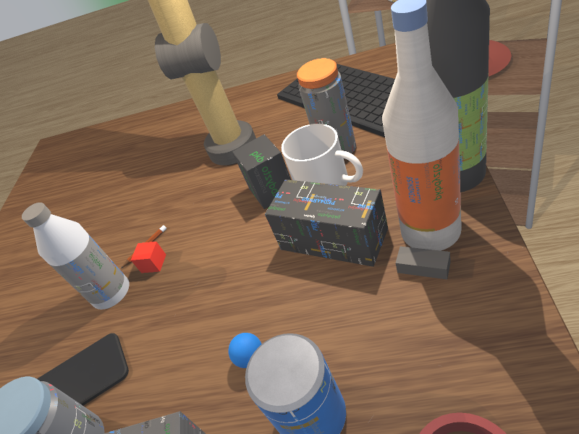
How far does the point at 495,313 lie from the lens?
0.52m

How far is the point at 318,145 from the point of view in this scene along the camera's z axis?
2.411ft

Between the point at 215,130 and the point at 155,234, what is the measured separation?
0.20m

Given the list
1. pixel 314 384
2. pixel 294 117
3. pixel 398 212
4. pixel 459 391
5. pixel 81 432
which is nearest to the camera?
pixel 314 384

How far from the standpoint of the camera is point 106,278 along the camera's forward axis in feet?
2.15

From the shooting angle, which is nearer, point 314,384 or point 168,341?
point 314,384

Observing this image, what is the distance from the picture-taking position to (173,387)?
566 mm

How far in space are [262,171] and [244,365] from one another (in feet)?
0.92

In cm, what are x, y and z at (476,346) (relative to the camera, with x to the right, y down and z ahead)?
(19.7, 13.6, 50.0)

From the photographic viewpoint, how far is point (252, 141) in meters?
0.72

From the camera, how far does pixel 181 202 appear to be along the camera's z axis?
801mm

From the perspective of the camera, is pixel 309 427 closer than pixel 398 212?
Yes

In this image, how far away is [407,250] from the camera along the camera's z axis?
581 millimetres

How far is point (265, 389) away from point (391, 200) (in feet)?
1.16

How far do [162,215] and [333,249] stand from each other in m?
0.33

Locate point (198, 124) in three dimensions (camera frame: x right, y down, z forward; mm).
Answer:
(-184, -188, 958)

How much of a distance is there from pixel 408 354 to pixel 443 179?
194 mm

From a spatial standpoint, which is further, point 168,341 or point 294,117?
point 294,117

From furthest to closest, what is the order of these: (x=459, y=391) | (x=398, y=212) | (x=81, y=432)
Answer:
1. (x=398, y=212)
2. (x=81, y=432)
3. (x=459, y=391)

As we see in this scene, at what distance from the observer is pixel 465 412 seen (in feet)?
1.51

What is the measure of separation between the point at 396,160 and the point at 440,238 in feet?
0.42

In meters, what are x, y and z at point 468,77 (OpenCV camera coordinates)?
(0.198, -0.155, 0.524)

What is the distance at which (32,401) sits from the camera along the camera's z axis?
0.47 metres
